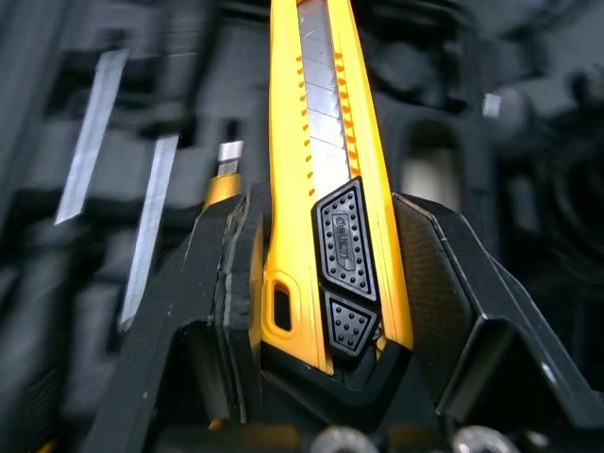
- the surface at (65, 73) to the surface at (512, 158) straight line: 20 centimetres
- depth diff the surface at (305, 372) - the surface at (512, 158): -8 centimetres
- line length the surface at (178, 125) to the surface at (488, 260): 13 centimetres
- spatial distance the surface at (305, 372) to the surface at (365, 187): 5 centimetres
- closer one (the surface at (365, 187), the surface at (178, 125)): the surface at (365, 187)
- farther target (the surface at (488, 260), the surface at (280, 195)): the surface at (280, 195)
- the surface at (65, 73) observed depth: 15 centimetres
